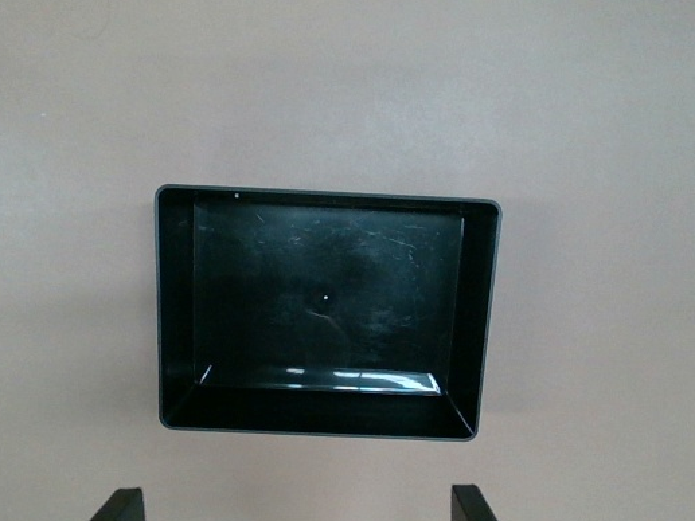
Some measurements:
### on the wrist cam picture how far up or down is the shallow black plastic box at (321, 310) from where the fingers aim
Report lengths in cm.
up by 0.3 cm

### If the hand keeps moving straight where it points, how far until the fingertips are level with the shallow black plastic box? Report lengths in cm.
about 43.8 cm

